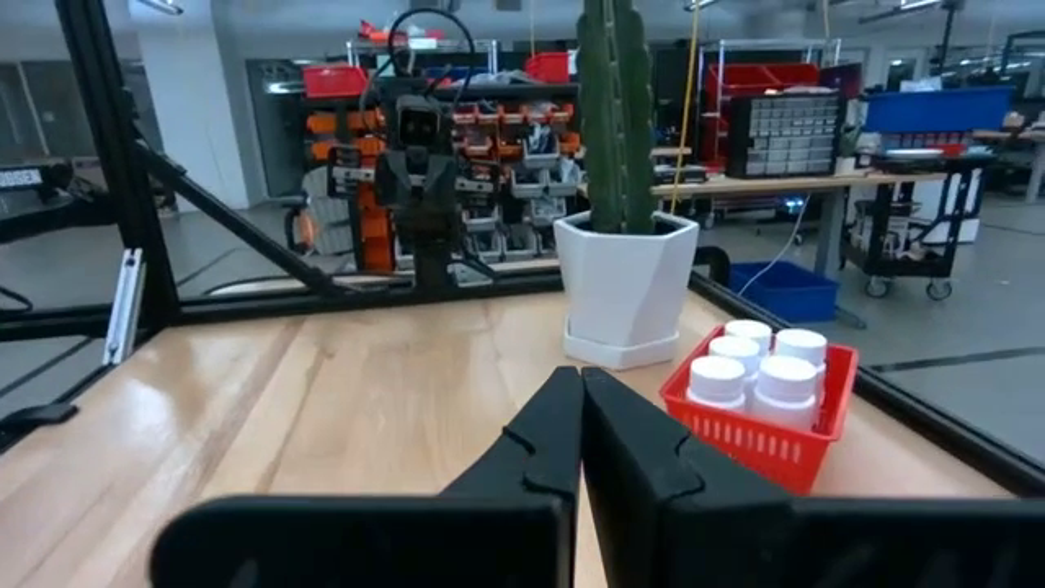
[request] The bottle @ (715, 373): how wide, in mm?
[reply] 34 mm.
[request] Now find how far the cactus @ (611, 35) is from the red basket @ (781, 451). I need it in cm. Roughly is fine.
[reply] 36 cm.
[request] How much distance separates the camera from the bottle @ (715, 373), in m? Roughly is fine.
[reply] 0.36 m.
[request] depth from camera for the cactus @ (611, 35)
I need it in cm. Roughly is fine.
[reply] 46 cm.
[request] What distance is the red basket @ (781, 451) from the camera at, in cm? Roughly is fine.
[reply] 33 cm.
